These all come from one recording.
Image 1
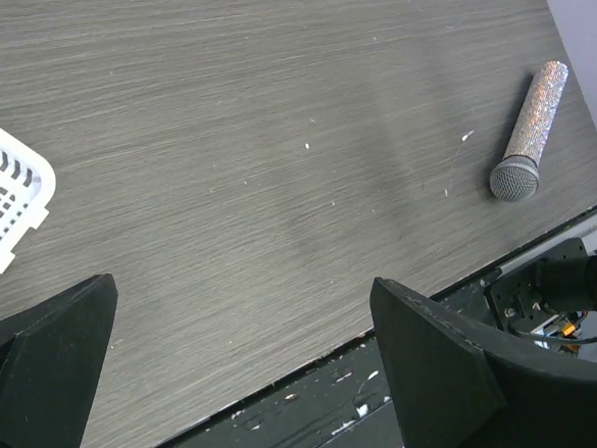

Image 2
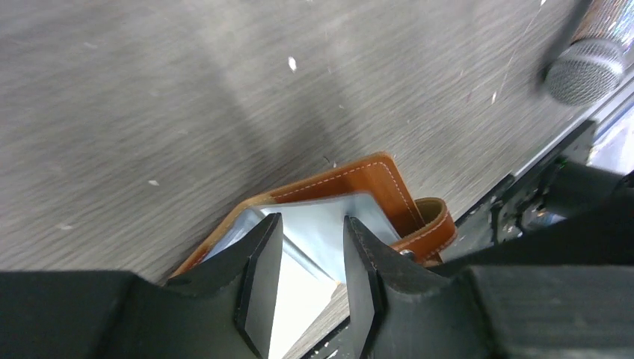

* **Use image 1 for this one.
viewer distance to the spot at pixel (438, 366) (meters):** 0.101
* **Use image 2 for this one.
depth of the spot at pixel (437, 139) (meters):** 0.233
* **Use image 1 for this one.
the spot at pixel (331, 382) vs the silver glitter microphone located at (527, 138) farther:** silver glitter microphone located at (527, 138)
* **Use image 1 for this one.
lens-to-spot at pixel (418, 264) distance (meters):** 0.485
